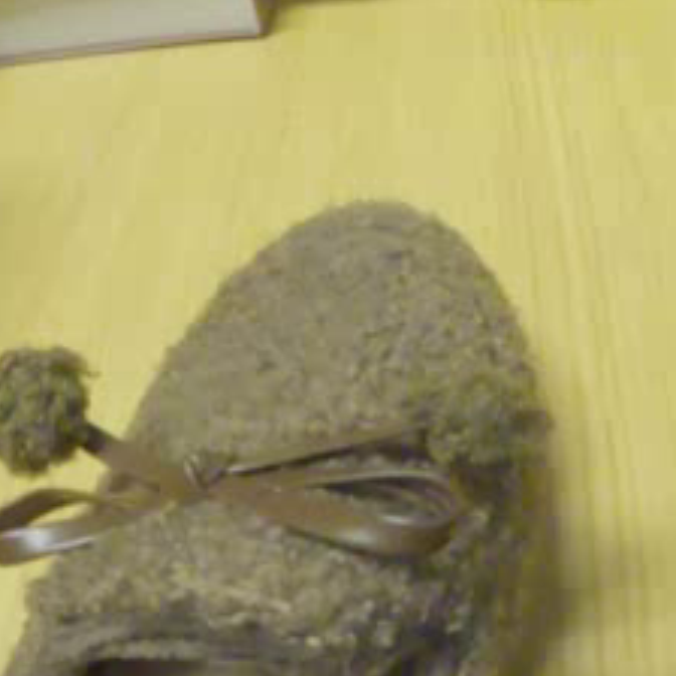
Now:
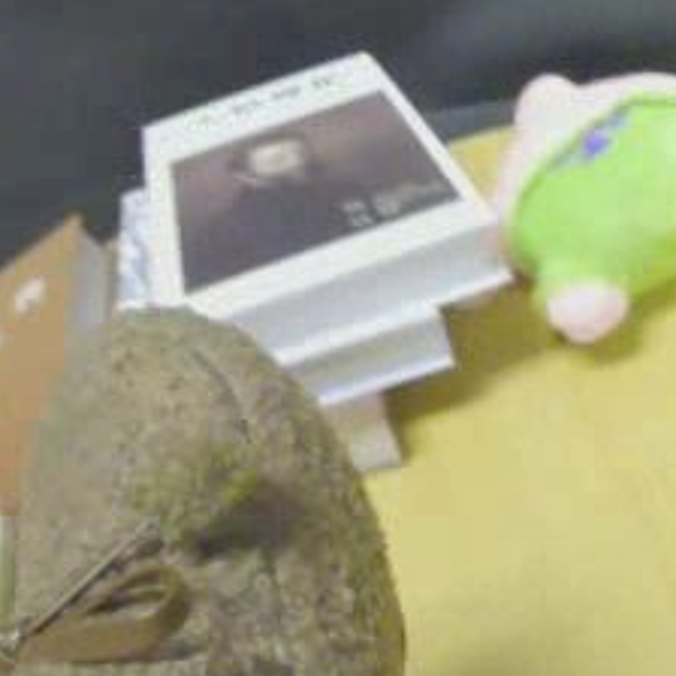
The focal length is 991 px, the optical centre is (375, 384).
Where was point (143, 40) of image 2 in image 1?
out of view
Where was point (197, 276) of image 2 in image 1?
out of view
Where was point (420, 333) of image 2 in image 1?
out of view
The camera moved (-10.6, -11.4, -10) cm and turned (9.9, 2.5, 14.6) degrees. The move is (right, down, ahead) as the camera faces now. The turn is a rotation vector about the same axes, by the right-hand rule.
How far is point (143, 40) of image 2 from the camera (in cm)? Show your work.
In image 1: out of view, so can't triangulate
Depth: about 78.4 cm
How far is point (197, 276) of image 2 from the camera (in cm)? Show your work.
In image 1: out of view, so can't triangulate
Depth: about 47.9 cm
